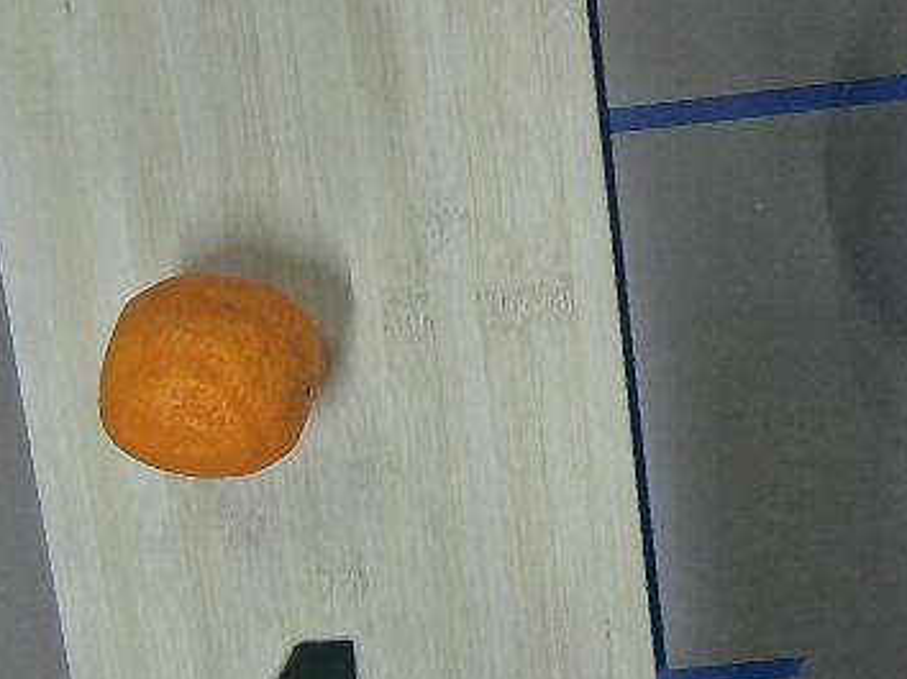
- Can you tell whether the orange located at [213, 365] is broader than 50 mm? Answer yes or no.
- yes
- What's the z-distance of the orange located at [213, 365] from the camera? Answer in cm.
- roughly 40.7 cm
